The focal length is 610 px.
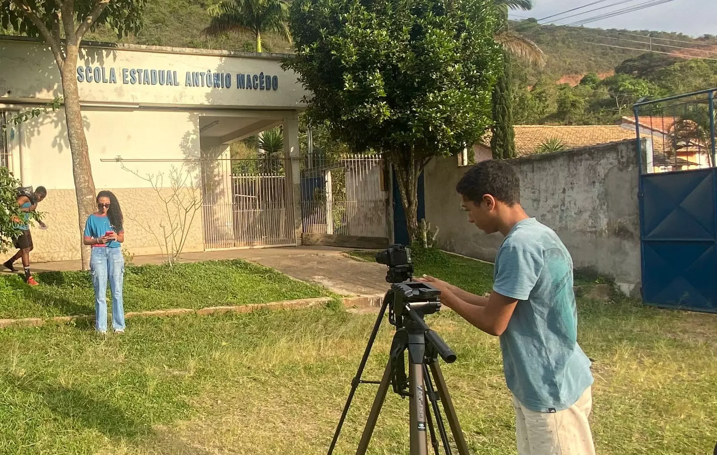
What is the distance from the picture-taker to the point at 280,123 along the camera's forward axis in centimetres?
1594

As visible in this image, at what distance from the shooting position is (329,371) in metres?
5.43

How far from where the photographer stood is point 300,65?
11930 millimetres

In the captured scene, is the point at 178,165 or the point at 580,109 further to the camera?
the point at 580,109

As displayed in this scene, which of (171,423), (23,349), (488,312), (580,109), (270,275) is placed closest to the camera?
(488,312)

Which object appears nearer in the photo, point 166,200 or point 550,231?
point 550,231

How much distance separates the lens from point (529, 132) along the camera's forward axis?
1168 inches

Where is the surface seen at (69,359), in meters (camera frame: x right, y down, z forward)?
(-2.74, 1.26, 5.76)

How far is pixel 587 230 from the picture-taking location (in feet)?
32.2

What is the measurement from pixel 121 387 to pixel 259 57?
1041cm

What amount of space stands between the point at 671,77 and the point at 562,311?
177ft

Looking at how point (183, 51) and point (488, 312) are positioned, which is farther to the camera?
point (183, 51)

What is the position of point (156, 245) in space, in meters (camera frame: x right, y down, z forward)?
(-4.38, 0.38, 13.15)

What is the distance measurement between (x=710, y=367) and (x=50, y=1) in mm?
10703

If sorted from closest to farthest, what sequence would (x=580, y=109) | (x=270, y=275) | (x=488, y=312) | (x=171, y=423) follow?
(x=488, y=312), (x=171, y=423), (x=270, y=275), (x=580, y=109)

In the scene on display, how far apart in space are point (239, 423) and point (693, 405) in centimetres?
327

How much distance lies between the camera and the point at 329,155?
17172mm

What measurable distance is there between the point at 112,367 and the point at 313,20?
7.96 metres

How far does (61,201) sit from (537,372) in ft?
40.0

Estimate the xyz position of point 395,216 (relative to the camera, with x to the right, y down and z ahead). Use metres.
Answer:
(0.88, -0.27, 14.29)

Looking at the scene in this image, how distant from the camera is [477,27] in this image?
11.1 m

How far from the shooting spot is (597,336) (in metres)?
6.63

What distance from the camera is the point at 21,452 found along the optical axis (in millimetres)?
3723
